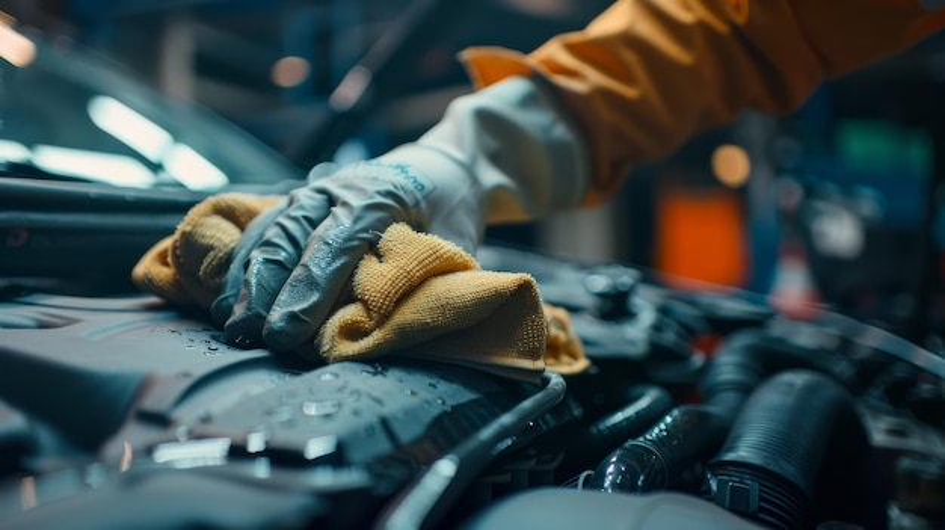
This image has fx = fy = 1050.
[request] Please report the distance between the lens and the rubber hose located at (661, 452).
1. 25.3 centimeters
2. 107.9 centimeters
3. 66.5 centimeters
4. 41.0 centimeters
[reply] 3
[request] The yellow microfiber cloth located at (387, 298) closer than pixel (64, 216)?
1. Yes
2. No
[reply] 1
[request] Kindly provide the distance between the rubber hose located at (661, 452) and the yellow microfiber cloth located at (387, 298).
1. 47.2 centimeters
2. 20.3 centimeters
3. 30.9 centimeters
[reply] 2
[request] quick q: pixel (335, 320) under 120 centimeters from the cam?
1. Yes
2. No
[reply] 1
